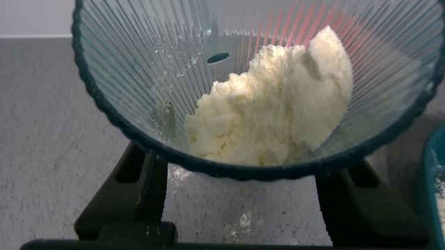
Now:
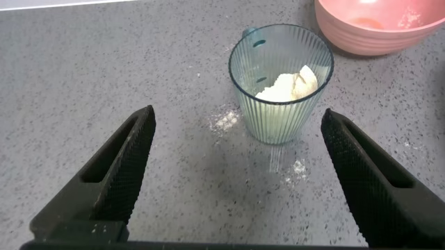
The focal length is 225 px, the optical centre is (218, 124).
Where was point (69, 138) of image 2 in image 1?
[36, 179]
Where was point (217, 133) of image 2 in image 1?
[175, 182]
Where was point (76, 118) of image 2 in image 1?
[45, 158]
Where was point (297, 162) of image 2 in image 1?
[243, 216]
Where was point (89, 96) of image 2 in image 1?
[59, 136]
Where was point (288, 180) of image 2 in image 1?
[233, 233]
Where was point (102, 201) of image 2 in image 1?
on the gripper
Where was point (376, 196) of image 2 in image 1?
on the gripper
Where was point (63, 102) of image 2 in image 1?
[34, 140]
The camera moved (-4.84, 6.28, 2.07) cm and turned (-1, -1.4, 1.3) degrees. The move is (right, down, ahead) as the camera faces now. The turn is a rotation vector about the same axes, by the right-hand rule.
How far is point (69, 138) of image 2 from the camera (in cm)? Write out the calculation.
Match in image 1: (36, 179)
Lens distortion: small
With the camera's turn undone = (36, 179) rotated by (1, 1.4, -1.3) degrees = (47, 178)
Parallax in y = 178 - 138 = 40 px
Pixels from centre = 178 - 124 = 54 px
Depth = (focal length × move down - pixels from centre × move ahead) / parallax = (225 × 6.28 - 54 × 2.07) / 40 = (1413 - 111.78) / 40 = 1301.22 / 40 = 32.5 cm
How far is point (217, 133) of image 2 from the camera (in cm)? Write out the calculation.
Match in image 1: (175, 182)
Lens distortion: small
With the camera's turn undone = (175, 182) rotated by (1, 1.4, -1.3) degrees = (182, 178)
Parallax in y = 178 - 133 = 45 px
Pixels from centre = 178 - 124 = 54 px
Depth = (focal length × move down - pixels from centre × move ahead) / parallax = (225 × 6.28 - 54 × 2.07) / 45 = (1413 - 111.78) / 45 = 1301.22 / 45 = 28.9 cm
